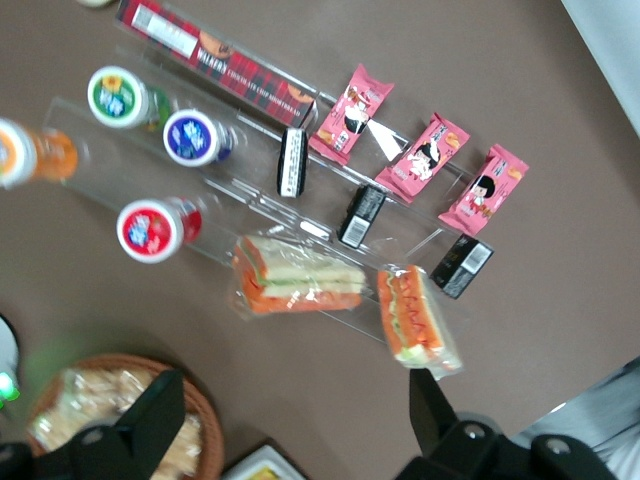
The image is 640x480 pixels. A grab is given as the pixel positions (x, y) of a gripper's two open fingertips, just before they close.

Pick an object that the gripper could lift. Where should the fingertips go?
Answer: [[401, 142], [437, 175]]

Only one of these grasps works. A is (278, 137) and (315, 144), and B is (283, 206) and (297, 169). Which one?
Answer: A

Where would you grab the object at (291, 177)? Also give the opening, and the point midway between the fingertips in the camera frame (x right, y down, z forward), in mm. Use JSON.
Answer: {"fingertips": [[271, 161], [315, 166]], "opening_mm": 52, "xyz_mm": [-36, -90, 450]}

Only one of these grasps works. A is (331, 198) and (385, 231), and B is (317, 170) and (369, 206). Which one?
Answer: A

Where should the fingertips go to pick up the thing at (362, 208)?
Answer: [[339, 204], [377, 224]]

